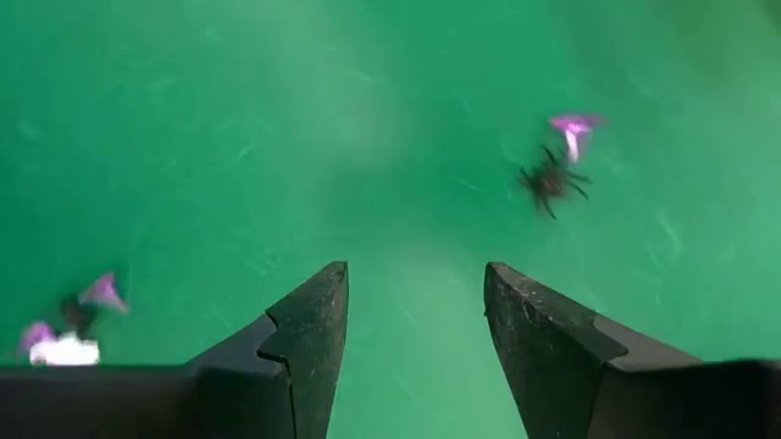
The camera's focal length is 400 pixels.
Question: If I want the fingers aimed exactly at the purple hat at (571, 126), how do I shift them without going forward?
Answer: Right 7.6 cm, up 3.0 cm.

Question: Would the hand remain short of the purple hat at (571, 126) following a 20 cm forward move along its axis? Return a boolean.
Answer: False

